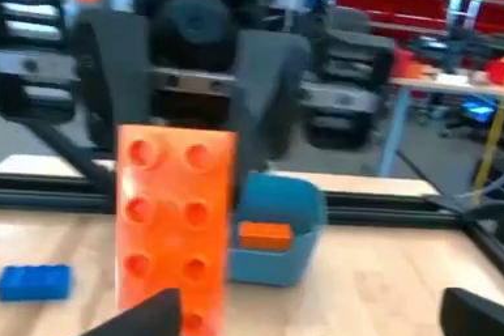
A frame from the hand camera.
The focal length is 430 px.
> If a cursor that belongs on the orange block at pixel x=174, y=160 sat on the blue block at pixel x=29, y=283 instead, which way would it be off, left or right?
Left
> Viewing this photo on a small screen that starts at the top and scrolls down, which of the blue block at pixel x=29, y=283 or the orange block at pixel x=174, y=160 comes into view last?
The blue block
> Relative to the orange block at pixel x=174, y=160, does the blue block at pixel x=29, y=283 belong to the foreground or the background of the shot?
The background
> Hit the orange block at pixel x=174, y=160 from its right side, as seen in the image: would it move toward the picture's middle?
No
> In top-left-origin pixel coordinates, would checking whether the y of the blue block at pixel x=29, y=283 exceeds the y of the orange block at pixel x=174, y=160 return true?
Yes
